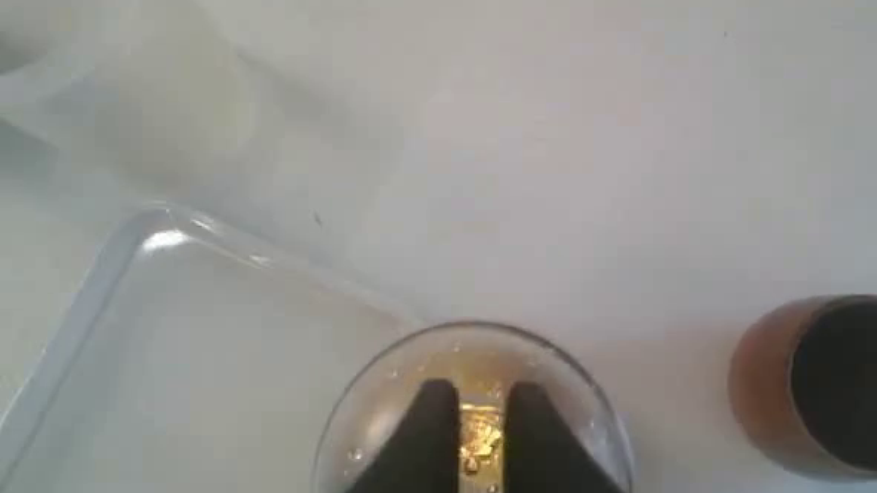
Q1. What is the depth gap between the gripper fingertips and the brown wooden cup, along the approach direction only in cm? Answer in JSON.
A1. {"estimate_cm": 18.1}

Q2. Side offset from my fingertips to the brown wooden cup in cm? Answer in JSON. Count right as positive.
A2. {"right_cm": 15.4}

